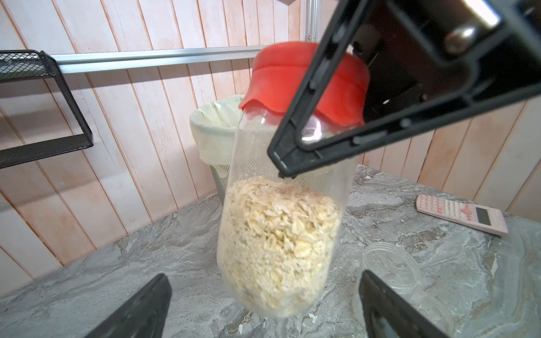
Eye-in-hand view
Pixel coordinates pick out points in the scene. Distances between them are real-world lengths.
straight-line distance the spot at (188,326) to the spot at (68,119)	44 cm
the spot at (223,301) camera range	34 cm
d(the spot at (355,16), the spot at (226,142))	18 cm
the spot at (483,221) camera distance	43 cm
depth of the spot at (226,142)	23 cm
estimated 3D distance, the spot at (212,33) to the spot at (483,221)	80 cm
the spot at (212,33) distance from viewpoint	53 cm
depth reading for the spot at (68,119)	38 cm
